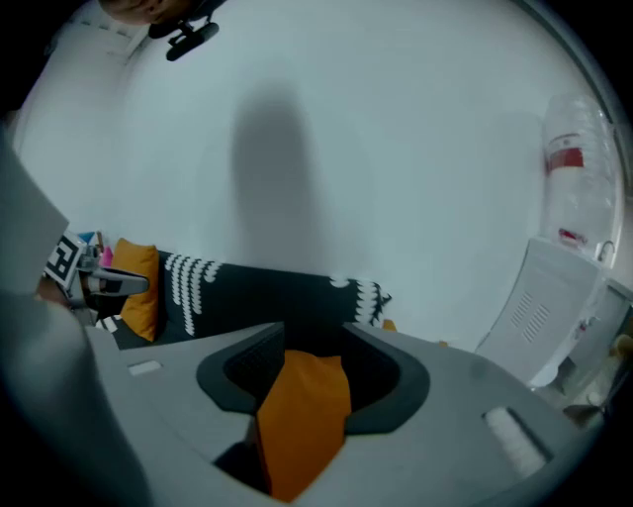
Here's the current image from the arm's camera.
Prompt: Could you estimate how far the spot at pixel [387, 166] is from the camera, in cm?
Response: Approx. 29 cm

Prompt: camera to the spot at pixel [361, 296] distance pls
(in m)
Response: Approx. 0.34 m

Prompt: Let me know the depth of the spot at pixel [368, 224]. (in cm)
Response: Approx. 34 cm

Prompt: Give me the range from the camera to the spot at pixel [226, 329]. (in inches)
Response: Approx. 16 in

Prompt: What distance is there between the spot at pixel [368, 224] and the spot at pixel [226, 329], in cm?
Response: Approx. 51 cm

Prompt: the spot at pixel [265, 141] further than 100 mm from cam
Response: Yes

